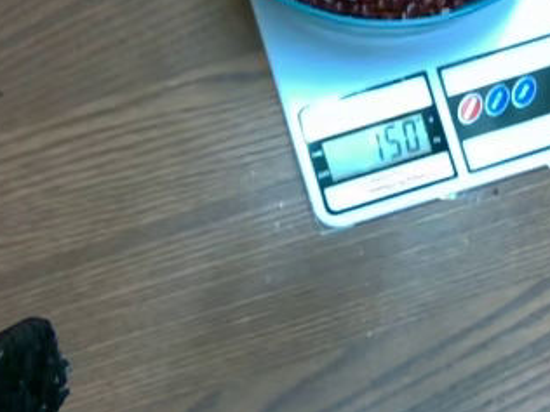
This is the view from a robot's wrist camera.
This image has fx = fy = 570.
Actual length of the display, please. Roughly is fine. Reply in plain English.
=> It measures roughly 52 mm.
